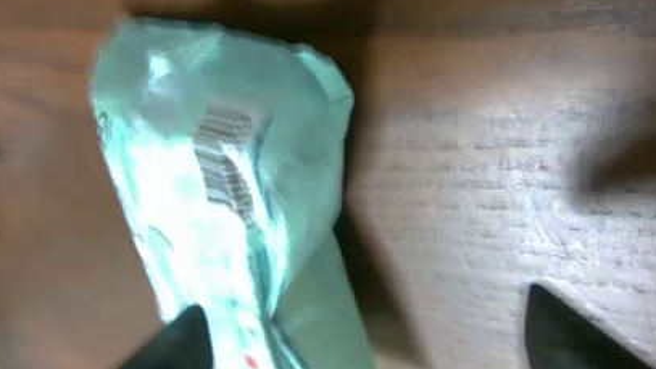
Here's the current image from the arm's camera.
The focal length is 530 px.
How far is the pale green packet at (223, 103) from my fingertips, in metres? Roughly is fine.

0.05 m

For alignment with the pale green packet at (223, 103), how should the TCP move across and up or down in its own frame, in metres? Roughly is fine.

left 0.02 m, then up 0.04 m

